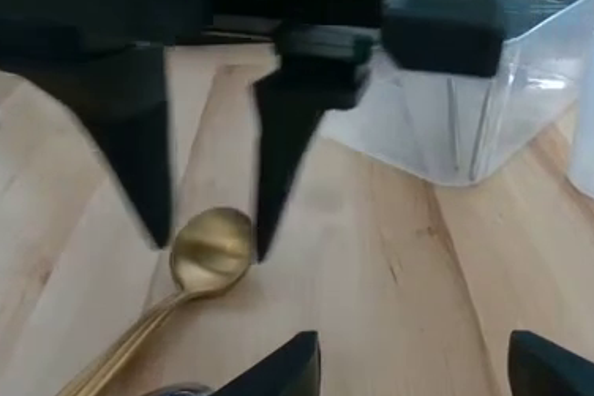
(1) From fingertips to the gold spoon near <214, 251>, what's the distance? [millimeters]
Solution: 133
